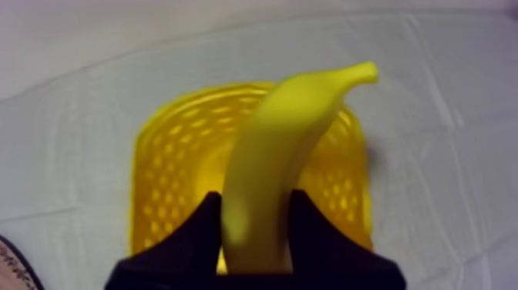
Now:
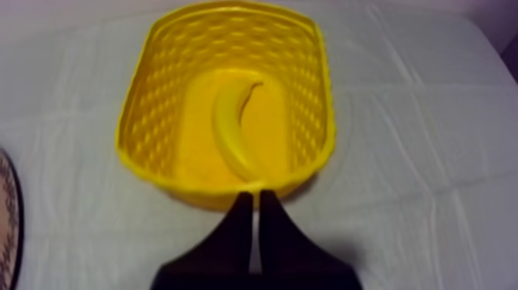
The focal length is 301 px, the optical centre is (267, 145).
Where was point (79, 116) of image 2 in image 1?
[80, 208]
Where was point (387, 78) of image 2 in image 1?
[426, 125]
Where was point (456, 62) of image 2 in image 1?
[499, 86]
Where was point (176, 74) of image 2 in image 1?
[179, 167]
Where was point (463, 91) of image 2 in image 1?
[505, 126]
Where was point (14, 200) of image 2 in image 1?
out of view
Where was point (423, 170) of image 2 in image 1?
[456, 239]
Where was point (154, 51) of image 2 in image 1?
[147, 167]
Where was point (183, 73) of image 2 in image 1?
[187, 161]
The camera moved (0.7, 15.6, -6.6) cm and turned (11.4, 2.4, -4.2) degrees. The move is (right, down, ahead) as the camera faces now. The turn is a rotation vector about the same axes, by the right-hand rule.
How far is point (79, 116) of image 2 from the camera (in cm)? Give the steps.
Same point in image 1: (80, 208)
Lens distortion: too large to triangulate
Estimated depth ≈ 34.4 cm
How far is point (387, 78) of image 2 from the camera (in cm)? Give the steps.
Same point in image 1: (426, 125)
Lens distortion: too large to triangulate
Estimated depth ≈ 40.8 cm
